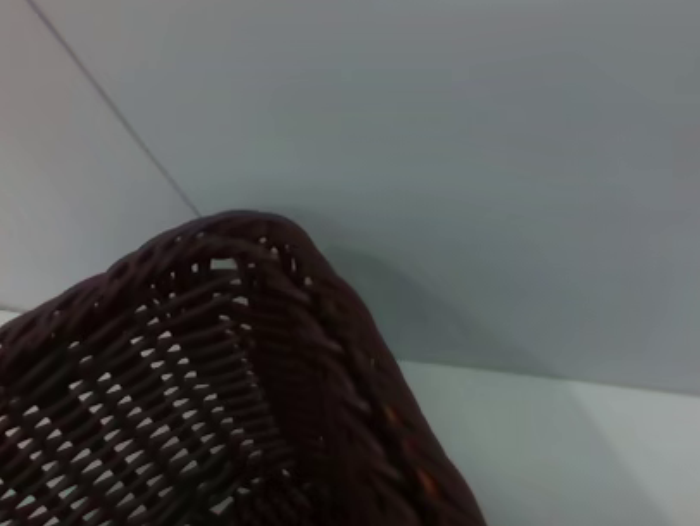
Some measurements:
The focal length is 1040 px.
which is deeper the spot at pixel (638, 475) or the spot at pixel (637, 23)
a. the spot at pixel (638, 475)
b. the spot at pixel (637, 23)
a

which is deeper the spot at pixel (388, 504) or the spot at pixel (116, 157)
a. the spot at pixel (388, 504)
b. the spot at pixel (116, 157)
b

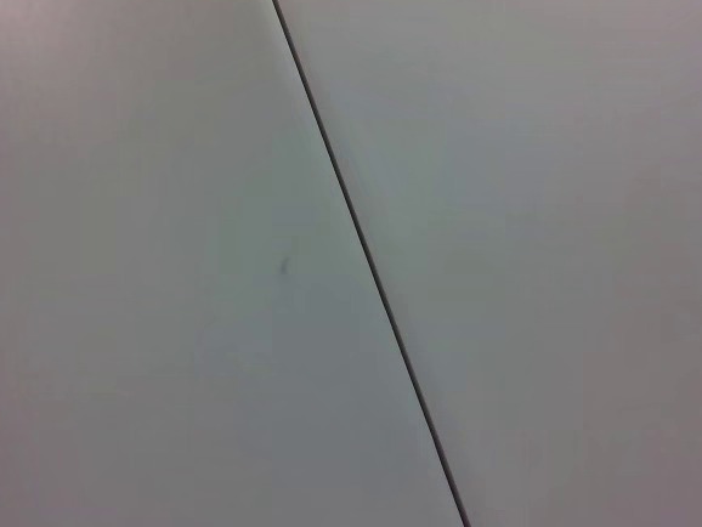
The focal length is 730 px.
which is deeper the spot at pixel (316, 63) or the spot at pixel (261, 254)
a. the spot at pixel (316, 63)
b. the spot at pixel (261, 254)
a

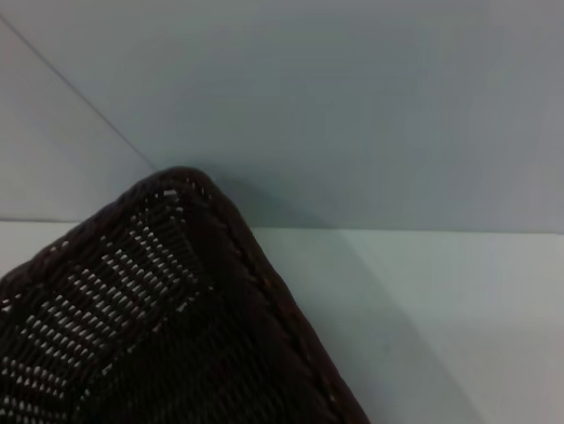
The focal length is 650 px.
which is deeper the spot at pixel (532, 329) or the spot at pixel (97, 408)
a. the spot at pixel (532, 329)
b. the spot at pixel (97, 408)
b

